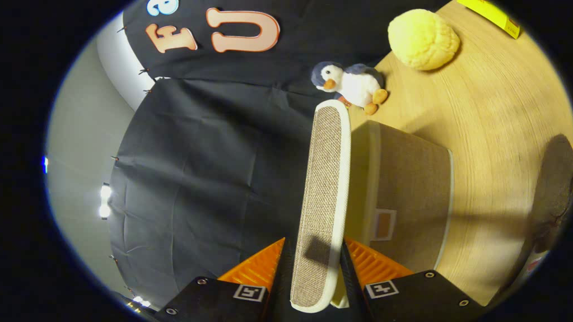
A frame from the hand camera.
**Question:** distance camera the plush penguin
Roughly is fine.
**Answer:** Roughly 0.43 meters from the viewpoint.

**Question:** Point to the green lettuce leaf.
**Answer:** This image doesn't seem to have a green lettuce leaf in it.

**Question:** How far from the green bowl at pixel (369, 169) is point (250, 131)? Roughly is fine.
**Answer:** The camera can't see the green bowl from here.

